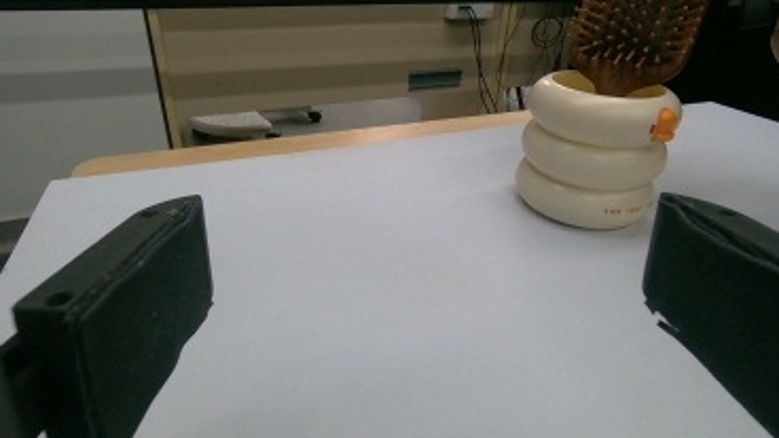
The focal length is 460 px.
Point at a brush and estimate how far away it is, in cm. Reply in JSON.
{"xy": [642, 3], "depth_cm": 31.7}
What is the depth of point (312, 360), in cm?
22.6
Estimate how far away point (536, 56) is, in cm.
176.6
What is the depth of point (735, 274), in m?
0.072
